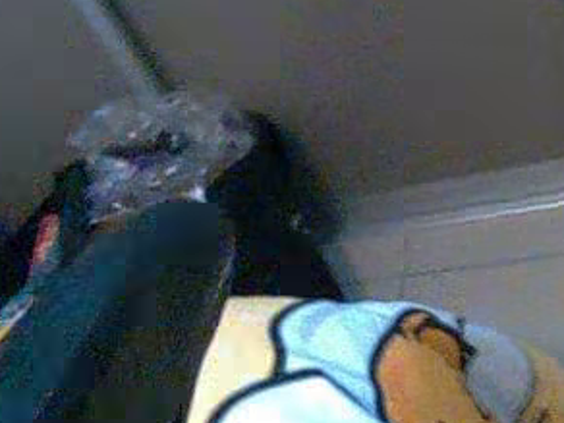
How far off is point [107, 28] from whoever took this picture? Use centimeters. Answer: It's about 106.4cm away.
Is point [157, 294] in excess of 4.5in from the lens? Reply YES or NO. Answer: NO
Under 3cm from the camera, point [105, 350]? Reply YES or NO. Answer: NO
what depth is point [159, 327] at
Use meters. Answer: Looks like 0.084m.
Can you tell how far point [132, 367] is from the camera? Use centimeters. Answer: Maybe 7.7cm.
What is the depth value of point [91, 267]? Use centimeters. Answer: It's roughly 8.4cm from the lens.
